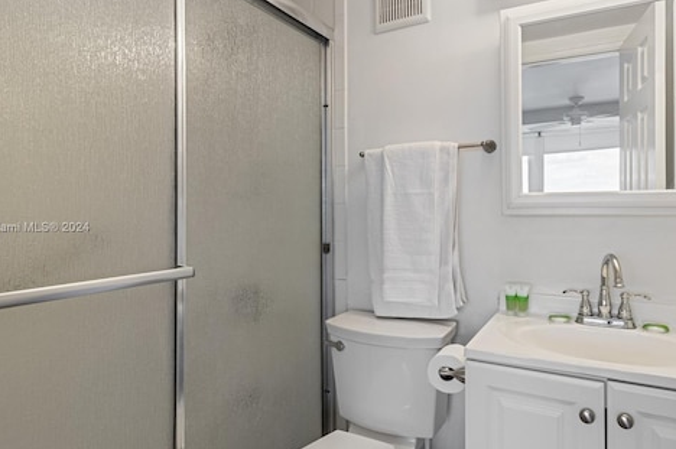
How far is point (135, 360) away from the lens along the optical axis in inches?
43.7

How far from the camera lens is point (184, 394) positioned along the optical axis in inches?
48.1

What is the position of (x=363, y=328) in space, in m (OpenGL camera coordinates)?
(0.09, -0.36, -1.50)

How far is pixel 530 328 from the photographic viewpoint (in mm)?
1256

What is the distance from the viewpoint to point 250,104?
1447 mm

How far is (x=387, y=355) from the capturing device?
1433 mm

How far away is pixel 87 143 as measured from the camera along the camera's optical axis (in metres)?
1.01

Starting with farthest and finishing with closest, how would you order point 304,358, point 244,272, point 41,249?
point 304,358
point 244,272
point 41,249

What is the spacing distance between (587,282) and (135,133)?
1343mm

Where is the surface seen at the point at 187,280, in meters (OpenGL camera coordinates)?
(-0.41, -0.15, -1.23)

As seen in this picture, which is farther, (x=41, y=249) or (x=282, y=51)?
(x=282, y=51)

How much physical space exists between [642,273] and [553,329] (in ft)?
1.04

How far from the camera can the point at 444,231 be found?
1502mm

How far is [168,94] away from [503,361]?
3.53 feet

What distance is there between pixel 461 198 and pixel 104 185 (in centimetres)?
109

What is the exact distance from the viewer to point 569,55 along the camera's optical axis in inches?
52.6

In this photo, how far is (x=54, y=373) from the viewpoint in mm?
960

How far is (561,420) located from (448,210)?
0.74 m

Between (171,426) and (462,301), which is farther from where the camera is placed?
(462,301)

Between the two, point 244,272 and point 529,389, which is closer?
point 529,389

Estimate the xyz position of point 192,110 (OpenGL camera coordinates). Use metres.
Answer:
(-0.40, 0.31, -1.25)

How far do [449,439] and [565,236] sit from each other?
826mm

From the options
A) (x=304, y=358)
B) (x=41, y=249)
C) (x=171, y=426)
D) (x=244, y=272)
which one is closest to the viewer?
(x=41, y=249)
